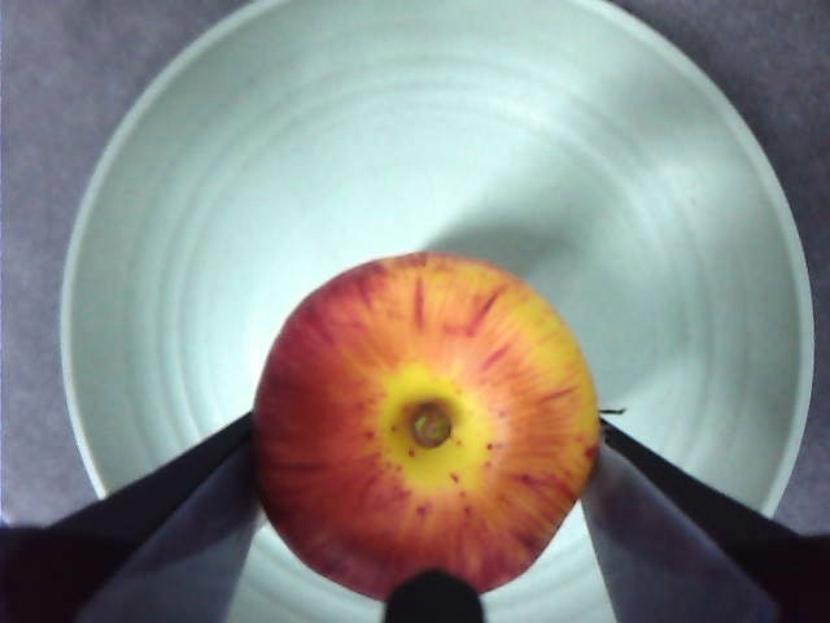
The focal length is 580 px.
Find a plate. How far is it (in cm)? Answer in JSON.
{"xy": [428, 144], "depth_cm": 17.2}
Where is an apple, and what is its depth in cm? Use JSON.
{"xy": [427, 421], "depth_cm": 9.9}
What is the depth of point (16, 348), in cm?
19.5
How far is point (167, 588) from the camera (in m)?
0.082
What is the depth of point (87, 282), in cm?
16.4
